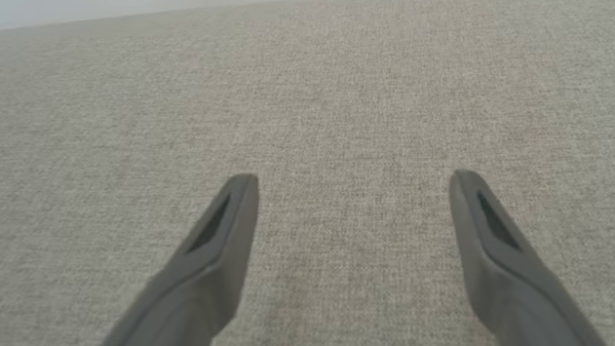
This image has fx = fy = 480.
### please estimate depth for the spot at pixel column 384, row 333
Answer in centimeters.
11.9 centimeters

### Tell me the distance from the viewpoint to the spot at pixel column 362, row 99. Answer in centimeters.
19.5 centimeters

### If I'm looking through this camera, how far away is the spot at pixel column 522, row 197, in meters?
0.141 meters

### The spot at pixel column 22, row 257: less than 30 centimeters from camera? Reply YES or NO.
YES

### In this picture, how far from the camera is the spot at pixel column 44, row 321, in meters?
0.144 meters

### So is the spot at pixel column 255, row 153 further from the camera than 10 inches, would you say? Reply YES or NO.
NO

